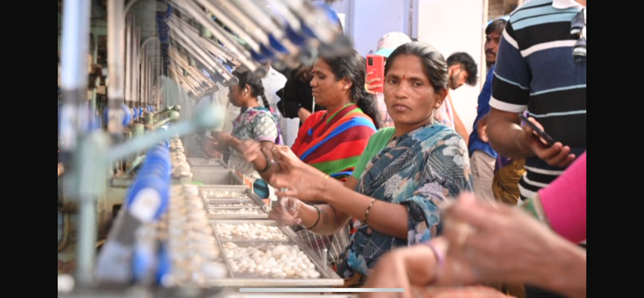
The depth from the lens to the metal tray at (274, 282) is 91.6 inches.
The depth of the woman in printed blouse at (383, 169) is 105.8 inches.
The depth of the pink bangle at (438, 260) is 67.7 inches.
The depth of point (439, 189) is 97.9 inches.
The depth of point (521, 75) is 95.7 inches.
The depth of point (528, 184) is 96.1 inches.
